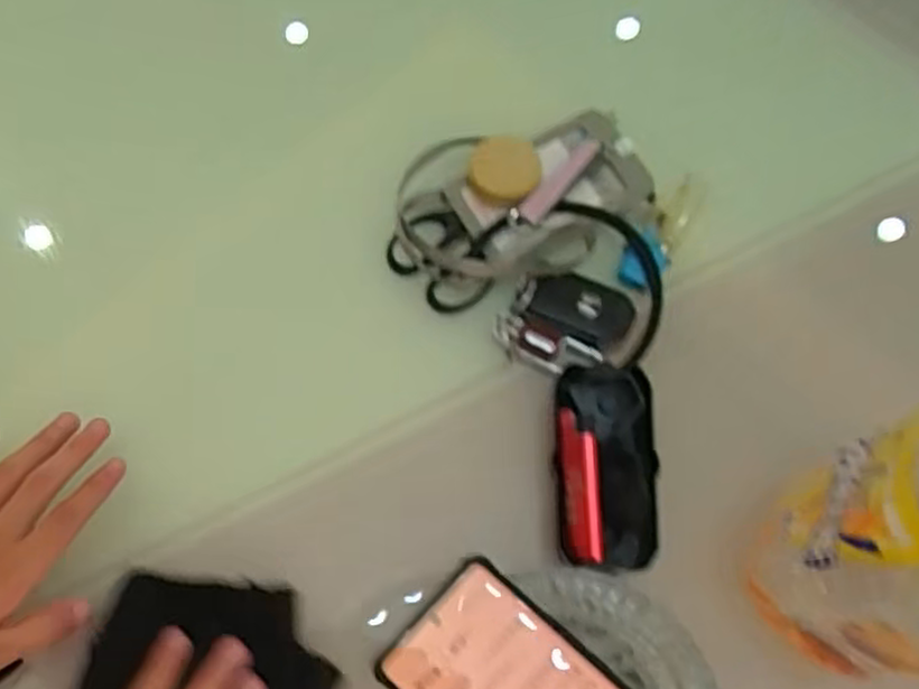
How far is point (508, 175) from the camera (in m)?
0.47
